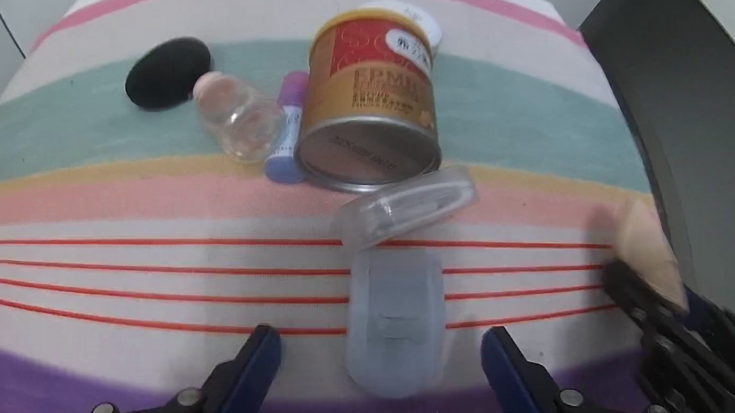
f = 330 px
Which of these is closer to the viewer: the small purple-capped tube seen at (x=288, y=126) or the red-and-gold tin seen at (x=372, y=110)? red-and-gold tin
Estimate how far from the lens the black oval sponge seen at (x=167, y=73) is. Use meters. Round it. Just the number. 0.14
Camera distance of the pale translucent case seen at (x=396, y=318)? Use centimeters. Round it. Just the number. 13
